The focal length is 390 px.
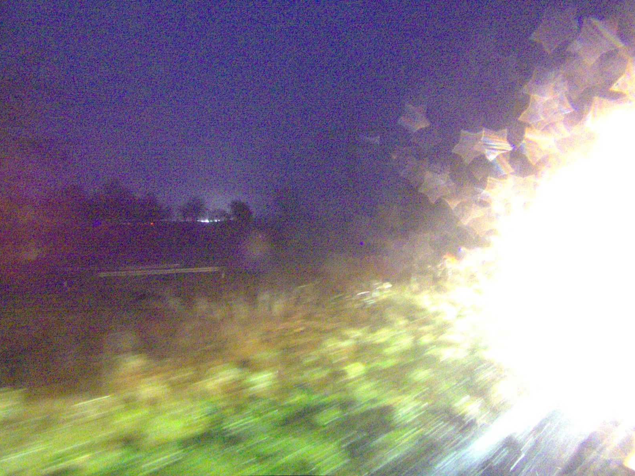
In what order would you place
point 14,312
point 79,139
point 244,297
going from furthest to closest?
1. point 79,139
2. point 14,312
3. point 244,297

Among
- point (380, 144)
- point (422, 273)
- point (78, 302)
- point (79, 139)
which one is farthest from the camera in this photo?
point (78, 302)

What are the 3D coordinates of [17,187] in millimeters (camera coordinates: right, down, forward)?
(-22679, -3638, 28260)

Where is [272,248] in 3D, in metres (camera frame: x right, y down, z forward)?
(-7.98, 1.84, 69.55)

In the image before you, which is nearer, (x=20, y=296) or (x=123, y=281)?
(x=20, y=296)

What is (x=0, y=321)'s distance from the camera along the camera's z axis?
676 inches

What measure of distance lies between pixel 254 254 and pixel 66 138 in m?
38.9

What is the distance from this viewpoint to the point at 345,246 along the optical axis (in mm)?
74311

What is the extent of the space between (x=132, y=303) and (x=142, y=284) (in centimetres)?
181

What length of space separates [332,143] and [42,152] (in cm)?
2315

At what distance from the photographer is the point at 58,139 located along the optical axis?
21.0 meters

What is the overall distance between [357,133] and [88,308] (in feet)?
79.7

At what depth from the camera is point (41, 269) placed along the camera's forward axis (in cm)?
3613

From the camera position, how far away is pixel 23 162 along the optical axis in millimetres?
18204

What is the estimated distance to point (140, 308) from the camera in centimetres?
2836

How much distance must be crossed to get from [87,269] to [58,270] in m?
3.62

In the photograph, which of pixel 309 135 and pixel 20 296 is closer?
pixel 309 135

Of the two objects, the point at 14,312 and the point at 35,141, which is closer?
the point at 14,312

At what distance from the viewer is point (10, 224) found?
61.9 feet

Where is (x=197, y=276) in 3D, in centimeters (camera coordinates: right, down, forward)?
(-934, 291, 3018)

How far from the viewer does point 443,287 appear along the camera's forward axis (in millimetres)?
9117

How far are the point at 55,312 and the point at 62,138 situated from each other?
9245mm

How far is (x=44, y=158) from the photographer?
18.5 m
